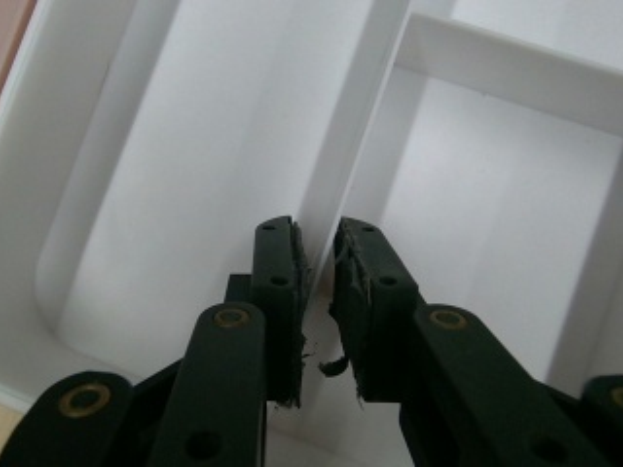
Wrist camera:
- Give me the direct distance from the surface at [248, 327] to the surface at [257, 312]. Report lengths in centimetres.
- around 0.5 cm
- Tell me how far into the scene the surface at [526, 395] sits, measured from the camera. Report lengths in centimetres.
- around 5.6 cm
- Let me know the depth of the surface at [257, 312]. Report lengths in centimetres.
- around 7.3 cm
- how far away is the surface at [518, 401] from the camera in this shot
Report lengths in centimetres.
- around 5.5 cm
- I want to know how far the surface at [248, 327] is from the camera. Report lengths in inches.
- around 2.7 in
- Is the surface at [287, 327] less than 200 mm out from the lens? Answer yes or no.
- yes
